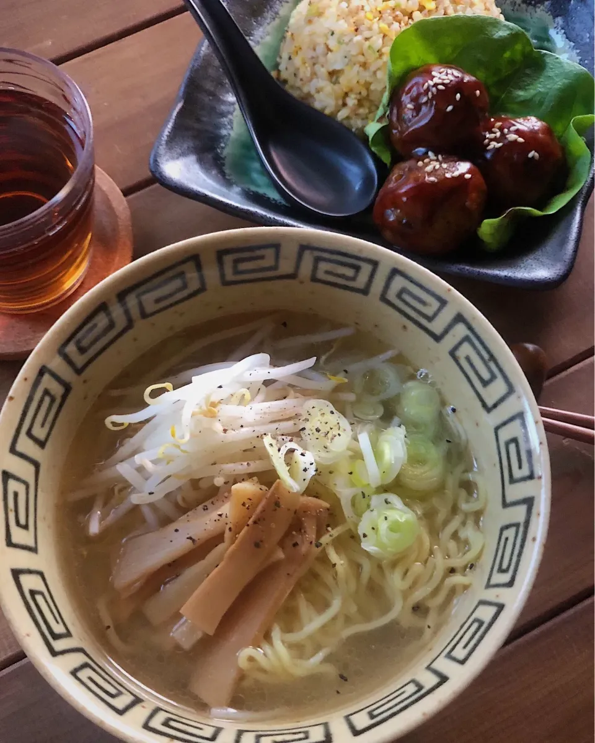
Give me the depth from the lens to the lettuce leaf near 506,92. 435 mm
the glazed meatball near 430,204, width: 44 mm
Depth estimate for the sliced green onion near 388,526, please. 344 mm
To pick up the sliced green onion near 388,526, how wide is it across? 20 mm
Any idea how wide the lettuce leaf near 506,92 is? 93 mm
